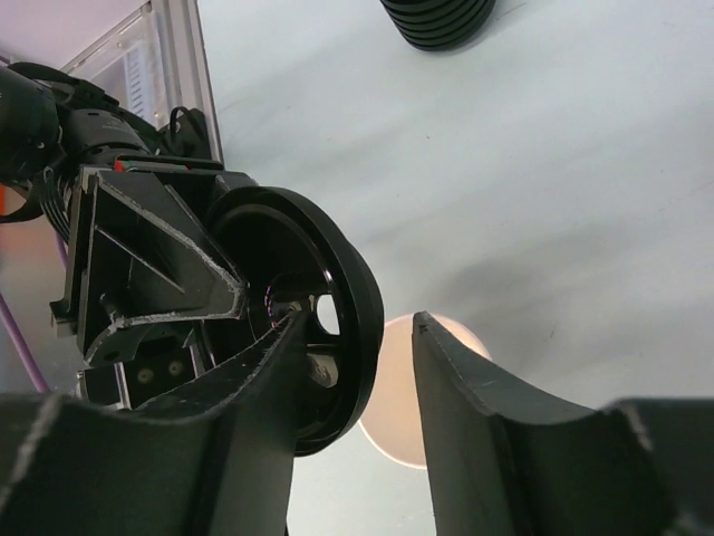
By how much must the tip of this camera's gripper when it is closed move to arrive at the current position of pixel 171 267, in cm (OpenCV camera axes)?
(-7.1, -1.8, 1.5)

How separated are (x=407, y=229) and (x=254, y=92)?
244 mm

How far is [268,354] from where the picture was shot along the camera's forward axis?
4.04 inches

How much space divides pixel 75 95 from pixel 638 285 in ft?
1.216

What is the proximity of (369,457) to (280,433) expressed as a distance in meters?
0.269

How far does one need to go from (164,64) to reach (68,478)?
0.624m

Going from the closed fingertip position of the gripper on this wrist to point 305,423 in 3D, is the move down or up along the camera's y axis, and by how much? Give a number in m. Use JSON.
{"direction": "down", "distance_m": 0.033}

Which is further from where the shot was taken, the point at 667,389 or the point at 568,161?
the point at 568,161

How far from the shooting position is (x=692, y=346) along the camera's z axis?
10.71 inches

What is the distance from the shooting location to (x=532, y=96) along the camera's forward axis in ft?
1.119

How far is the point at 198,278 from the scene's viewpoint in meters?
0.153

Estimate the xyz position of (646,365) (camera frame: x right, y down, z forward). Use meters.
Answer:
(0.185, 0.062, 0.281)

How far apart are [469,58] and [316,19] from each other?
0.180 metres

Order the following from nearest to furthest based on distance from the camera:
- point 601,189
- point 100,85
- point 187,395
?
point 187,395, point 601,189, point 100,85

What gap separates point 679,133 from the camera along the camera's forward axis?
0.294 m

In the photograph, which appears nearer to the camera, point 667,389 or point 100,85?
point 667,389

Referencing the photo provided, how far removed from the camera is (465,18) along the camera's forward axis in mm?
338

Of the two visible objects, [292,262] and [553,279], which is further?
[553,279]

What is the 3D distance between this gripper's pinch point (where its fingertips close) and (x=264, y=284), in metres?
0.039

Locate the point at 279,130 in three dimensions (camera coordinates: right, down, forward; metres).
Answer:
(-0.085, -0.144, 0.447)

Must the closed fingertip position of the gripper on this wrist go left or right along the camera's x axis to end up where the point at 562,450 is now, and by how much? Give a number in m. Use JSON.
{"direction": "right", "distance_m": 0.022}

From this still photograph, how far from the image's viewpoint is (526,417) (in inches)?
2.46

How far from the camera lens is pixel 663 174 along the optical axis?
0.965 ft

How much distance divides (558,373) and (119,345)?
0.886ft

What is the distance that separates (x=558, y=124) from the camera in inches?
12.96

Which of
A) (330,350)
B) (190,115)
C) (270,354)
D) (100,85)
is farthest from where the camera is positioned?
(100,85)

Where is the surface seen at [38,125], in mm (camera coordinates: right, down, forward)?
(-157, -70, 209)
